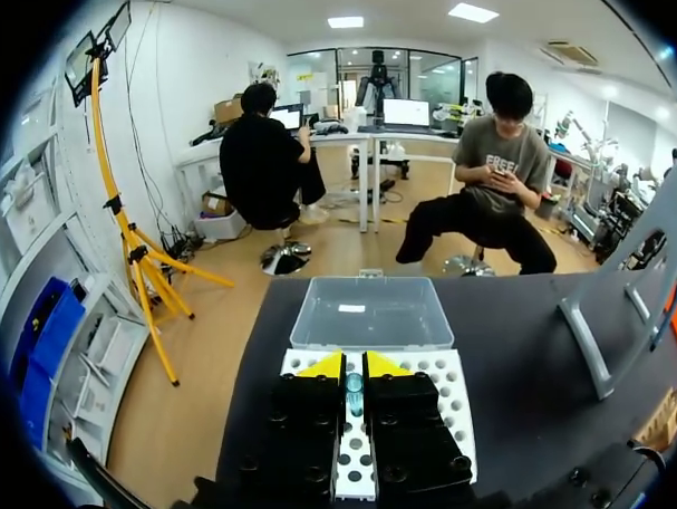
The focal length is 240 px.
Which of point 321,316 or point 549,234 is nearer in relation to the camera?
point 321,316

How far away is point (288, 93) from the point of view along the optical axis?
423.8 cm

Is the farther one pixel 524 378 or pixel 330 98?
pixel 330 98

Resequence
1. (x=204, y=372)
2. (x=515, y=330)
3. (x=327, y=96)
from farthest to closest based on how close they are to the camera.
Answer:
(x=327, y=96) → (x=204, y=372) → (x=515, y=330)

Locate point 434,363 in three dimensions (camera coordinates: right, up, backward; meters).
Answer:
(0.068, -0.078, -0.147)

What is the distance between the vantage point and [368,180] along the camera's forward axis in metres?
2.725

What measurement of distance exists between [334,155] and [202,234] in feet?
8.394

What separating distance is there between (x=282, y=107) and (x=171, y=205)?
51.23 inches

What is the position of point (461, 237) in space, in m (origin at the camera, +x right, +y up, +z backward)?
(0.970, 0.145, -1.701)

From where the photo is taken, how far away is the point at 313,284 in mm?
259

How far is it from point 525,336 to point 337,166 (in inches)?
128.59

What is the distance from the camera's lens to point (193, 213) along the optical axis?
1.892 m

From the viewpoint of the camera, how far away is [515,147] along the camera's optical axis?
782 millimetres

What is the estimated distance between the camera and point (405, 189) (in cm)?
245.4

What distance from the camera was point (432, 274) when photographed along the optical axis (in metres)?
1.405

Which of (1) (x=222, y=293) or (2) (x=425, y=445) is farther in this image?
(1) (x=222, y=293)

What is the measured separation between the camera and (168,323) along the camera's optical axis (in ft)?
3.955

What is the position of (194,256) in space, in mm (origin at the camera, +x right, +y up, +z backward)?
(-1242, -3, -1774)

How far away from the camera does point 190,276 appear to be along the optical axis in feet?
5.134

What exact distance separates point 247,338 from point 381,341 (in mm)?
1116

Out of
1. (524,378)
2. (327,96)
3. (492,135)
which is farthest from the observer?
(327,96)

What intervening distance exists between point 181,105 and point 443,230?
2569 millimetres

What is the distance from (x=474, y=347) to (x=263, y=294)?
132.4cm
